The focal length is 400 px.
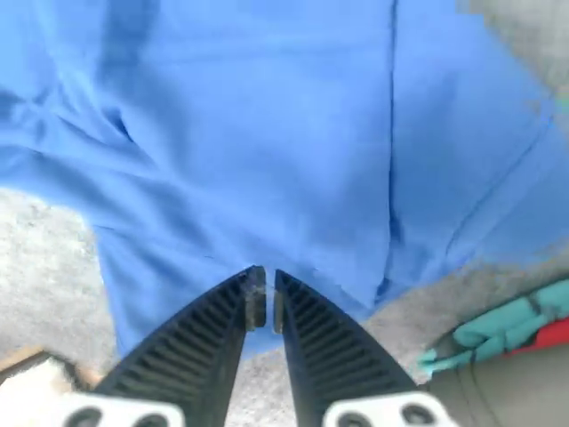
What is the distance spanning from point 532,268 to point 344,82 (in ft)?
0.374

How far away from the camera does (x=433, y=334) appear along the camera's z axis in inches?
7.86

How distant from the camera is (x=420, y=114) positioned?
0.468 feet

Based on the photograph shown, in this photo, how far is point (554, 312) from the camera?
6.56 inches

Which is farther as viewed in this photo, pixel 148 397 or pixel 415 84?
pixel 415 84

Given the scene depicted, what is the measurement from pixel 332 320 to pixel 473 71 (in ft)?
0.310

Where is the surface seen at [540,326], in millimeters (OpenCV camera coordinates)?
(104, 47, 169)

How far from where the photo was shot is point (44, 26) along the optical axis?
14.0cm

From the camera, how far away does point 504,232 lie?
163 mm

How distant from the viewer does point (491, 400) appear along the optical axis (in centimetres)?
14.7

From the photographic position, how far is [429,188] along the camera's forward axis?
0.153 meters

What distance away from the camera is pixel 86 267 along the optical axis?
0.203 metres

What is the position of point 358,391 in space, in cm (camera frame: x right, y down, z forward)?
(1.3, 3.6, 8.2)

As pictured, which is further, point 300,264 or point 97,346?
point 97,346

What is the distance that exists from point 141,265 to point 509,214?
6.40 inches

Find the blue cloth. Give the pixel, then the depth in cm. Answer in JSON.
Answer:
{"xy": [267, 133], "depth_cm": 15.4}

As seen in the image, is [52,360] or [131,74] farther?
[52,360]
